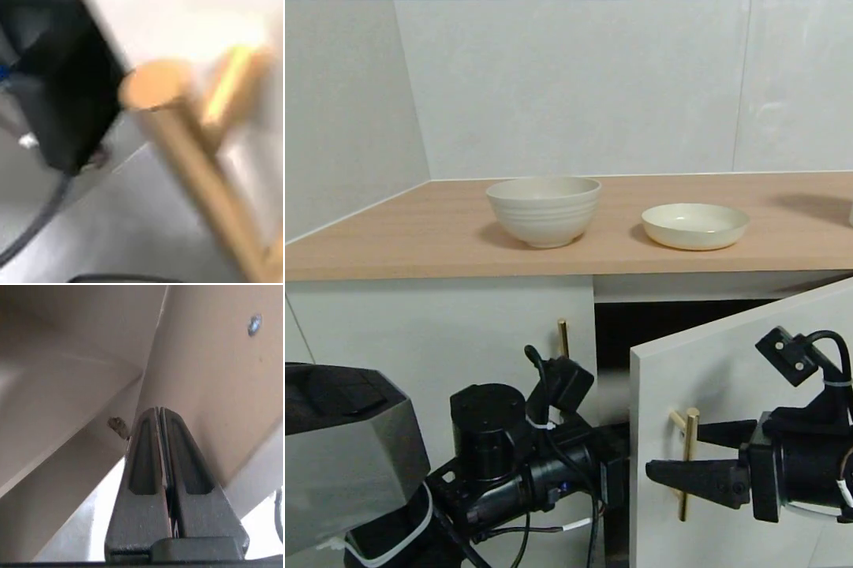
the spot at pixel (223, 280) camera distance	78.8 cm
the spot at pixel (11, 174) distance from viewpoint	81.9 cm
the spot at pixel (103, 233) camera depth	89.8 cm
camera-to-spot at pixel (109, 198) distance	93.1 cm
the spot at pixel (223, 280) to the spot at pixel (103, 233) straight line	22.9 cm
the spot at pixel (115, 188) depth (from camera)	93.9 cm
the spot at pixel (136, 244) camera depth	86.6 cm
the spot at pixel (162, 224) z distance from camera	86.8 cm
